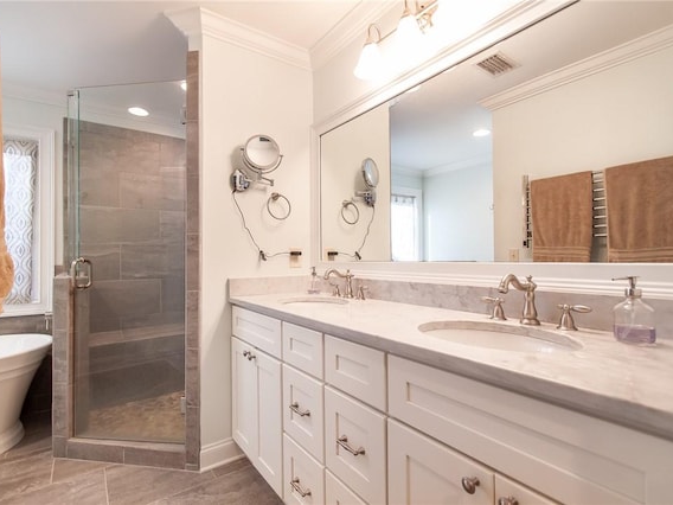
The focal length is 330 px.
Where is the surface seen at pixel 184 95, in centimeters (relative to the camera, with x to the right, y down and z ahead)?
(-91, -94, 192)

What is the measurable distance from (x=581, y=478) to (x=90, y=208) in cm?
253

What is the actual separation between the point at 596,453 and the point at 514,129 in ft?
3.48

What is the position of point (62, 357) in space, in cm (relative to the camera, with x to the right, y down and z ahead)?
(-153, 58, 176)

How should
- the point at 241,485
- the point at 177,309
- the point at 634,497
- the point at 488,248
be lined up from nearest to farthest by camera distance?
1. the point at 634,497
2. the point at 488,248
3. the point at 241,485
4. the point at 177,309

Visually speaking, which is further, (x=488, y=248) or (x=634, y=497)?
(x=488, y=248)

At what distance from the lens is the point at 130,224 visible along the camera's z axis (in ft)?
6.96

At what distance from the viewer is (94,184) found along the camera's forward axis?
2042 mm

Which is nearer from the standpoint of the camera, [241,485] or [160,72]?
[241,485]

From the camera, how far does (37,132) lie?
245 cm

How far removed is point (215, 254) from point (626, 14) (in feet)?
5.93

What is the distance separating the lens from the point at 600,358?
699 mm

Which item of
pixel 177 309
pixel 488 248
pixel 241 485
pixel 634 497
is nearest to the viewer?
pixel 634 497

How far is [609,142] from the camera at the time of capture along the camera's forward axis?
1.00 meters

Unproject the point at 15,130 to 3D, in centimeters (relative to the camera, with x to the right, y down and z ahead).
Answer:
(-241, -91, 238)

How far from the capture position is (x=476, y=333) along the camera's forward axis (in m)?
1.11

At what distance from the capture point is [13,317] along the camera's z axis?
230 centimetres

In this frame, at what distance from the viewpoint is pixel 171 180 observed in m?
2.09

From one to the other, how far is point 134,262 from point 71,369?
69 cm

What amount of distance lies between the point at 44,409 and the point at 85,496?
46.6 inches

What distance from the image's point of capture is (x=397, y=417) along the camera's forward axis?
0.85 metres

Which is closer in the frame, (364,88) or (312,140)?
(364,88)

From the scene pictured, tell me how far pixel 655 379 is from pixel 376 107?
158 cm
